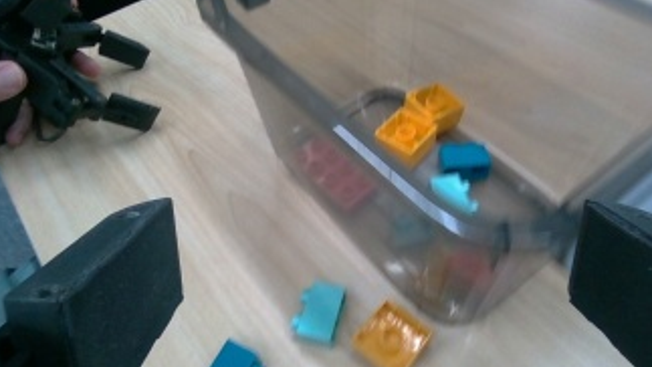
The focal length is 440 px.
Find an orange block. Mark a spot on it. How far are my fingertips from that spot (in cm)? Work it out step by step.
Where the fingertips would meet: at (372, 214), depth ~ 11.2 cm
Orange block: at (390, 339), depth ~ 23.5 cm
Ahead = object depth - fingertip depth = 23.5 - 11.2 = 12.3 cm
Right of the fingertips ~ 1.9 cm
Down from the fingertips ~ 7.4 cm
Distance = sqrt(ahead**2 + right**2 + down**2) = sqrt(12.3**2 + 1.9**2 + 7.4**2) = 14.5 cm
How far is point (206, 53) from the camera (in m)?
0.429
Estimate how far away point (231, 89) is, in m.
0.391
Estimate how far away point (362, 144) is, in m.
0.161
